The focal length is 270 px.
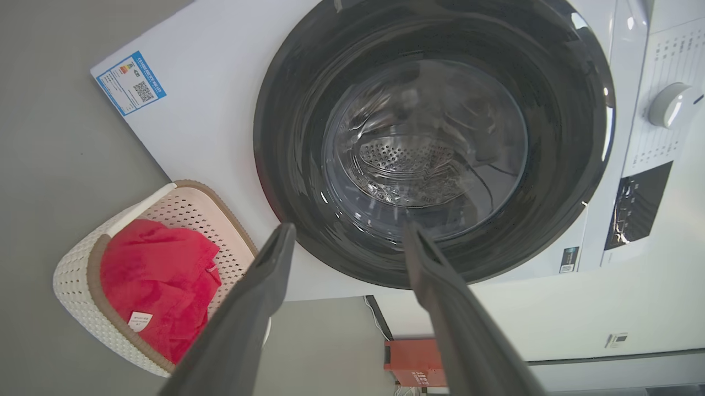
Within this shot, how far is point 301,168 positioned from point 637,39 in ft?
1.55

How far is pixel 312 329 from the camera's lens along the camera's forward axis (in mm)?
1006

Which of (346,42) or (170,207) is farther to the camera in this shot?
(170,207)

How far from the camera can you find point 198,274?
46.5cm

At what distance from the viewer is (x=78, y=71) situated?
0.40 meters

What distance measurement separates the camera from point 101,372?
0.36m

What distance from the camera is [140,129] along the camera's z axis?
0.45 meters

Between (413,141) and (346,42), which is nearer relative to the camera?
(346,42)

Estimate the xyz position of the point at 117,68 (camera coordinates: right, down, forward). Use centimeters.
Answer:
(-34.3, -20.7, 38.7)

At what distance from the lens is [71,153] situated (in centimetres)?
37.4

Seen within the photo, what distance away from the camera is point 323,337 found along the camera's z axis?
107.4 cm

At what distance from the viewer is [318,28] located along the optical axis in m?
0.32

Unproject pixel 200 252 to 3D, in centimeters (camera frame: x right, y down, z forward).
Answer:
(-26.6, 7.8, 47.8)

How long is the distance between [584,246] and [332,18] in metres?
0.58

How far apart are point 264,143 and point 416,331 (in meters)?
1.60

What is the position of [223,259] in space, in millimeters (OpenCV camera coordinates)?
(-249, 100, 530)

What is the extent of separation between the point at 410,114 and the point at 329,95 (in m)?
0.14

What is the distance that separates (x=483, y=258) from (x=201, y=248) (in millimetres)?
528

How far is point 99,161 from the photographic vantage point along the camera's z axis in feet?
1.33

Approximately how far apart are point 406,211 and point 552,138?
0.28 meters
